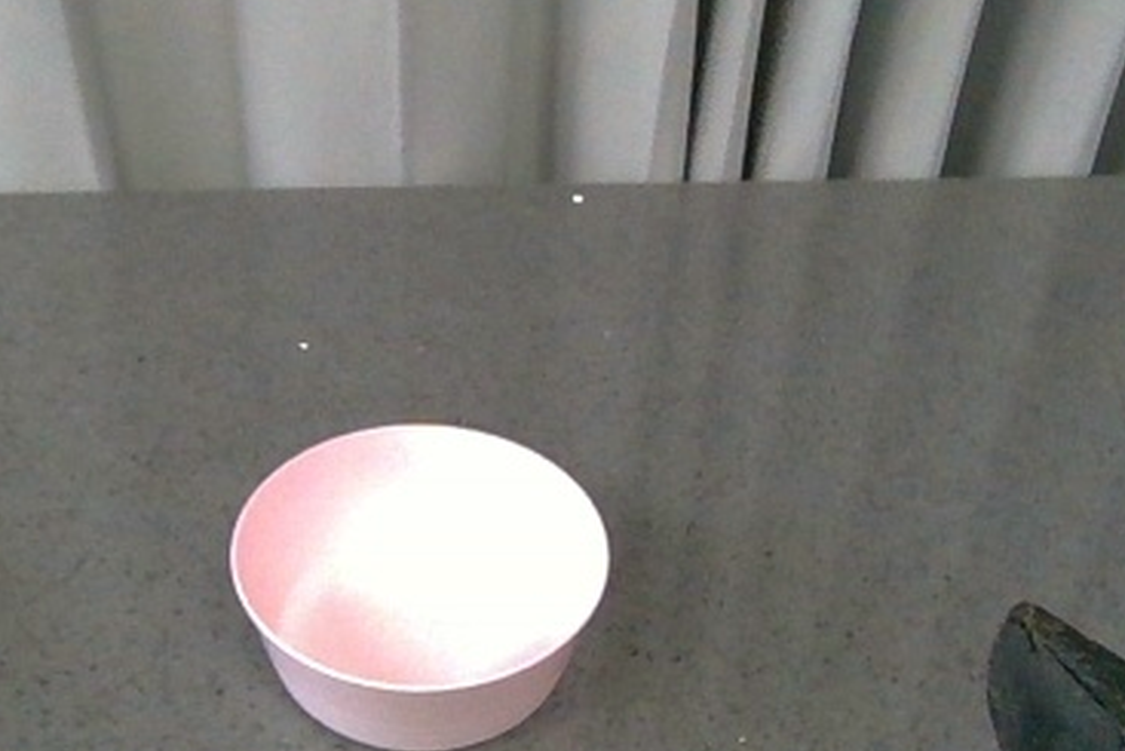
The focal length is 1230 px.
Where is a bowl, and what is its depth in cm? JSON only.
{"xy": [421, 565], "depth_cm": 45.1}
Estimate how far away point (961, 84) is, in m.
0.686
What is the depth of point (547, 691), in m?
0.389
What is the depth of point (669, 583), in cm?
44.6
